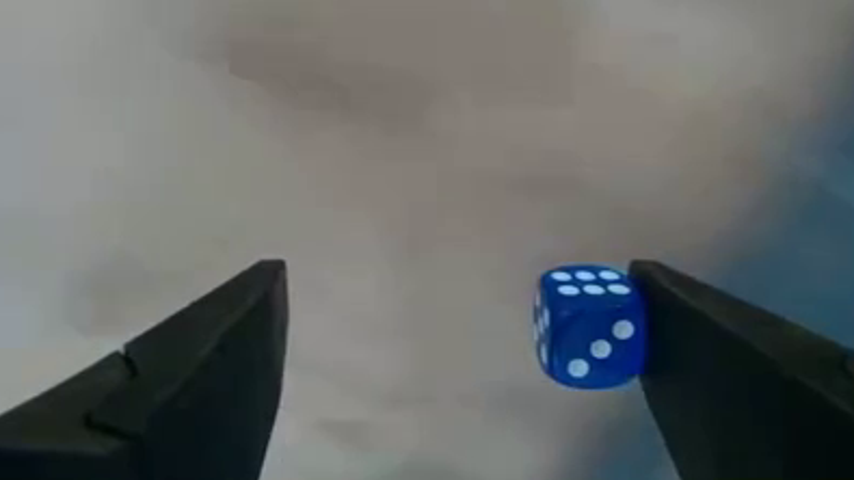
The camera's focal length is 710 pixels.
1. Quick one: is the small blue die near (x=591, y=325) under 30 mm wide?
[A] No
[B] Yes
B
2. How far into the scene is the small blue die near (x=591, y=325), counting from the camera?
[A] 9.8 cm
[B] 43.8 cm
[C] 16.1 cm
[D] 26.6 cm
A
